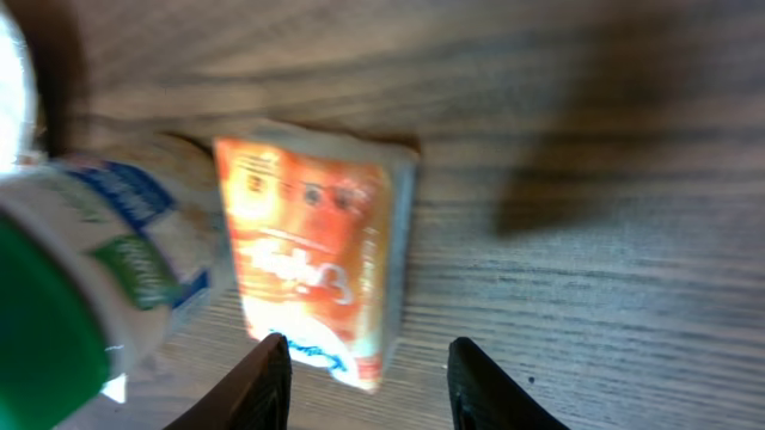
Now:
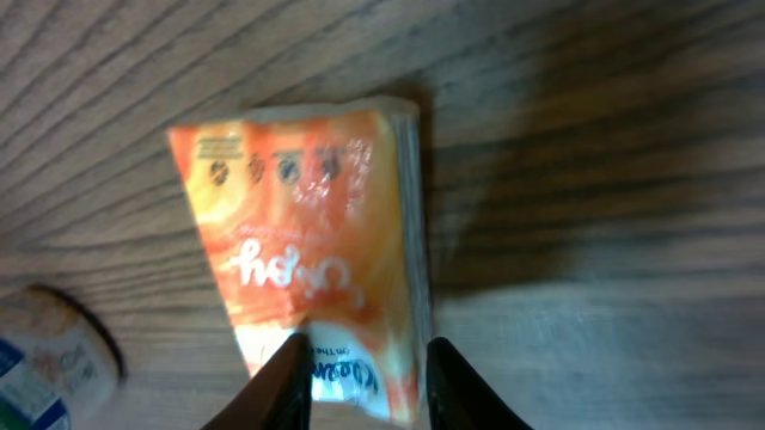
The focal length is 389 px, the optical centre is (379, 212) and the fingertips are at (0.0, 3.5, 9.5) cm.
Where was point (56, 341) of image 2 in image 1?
[205, 194]
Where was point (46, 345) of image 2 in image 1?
[194, 197]
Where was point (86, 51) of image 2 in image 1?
out of view
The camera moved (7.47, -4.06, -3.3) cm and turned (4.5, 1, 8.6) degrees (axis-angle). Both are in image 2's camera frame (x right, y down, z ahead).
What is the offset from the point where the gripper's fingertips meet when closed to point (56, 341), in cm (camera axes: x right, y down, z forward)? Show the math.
Match in image 1: (205, 194)
Lens distortion: small
Without the rotation = (205, 194) rotated by (-4.5, -1, -8.6) degrees = (198, 251)
Shift in x = 198 - 56 = 142 px
Pixels from centre = 198 - 379 = -181 px
Depth = (focal length · move right - pixels from centre · move ahead) / shift = (389 · 7.47 - (-181) · (-3.3)) / 142 = (2905.83 - 597.3) / 142 = 2308.53 / 142 = 16.3 cm
Right of the camera ≈ -13.7 cm
Down from the camera ≈ 5.4 cm
From the fingertips = (right, down, depth) - fingertips = (-13.7, 5.4, 16.3) - (0.0, 3.5, 9.5) = (-13.7, 1.9, 6.8) cm
Between the fingers? no
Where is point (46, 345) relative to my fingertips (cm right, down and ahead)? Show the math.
Match in image 1: (194, 197)
Lens distortion: small
Without the rotation = (194, 197) rotated by (-4.5, -1, -8.6) degrees = (187, 256)
Shift in x = 187 - 46 = 141 px
Pixels from centre = 187 - 379 = -192 px
Depth = (focal length · move right - pixels from centre · move ahead) / shift = (389 · 7.47 - (-192) · (-3.3)) / 141 = (2905.83 - 633.6) / 141 = 2272.23 / 141 = 16.1 cm
Right of the camera = (x - centre x) · depth / focal length = (46 - 379) · 16.1 / 389 = -13.8 cm
Down from the camera = (y - centre y) · depth / focal length = (345 - 212) · 16.1 / 389 = 5.5 cm
From the fingertips = (right, down, depth) - fingertips = (-13.8, 5.5, 16.1) - (0.0, 3.5, 9.5) = (-13.8, 2.0, 6.6) cm
Between the fingers? no
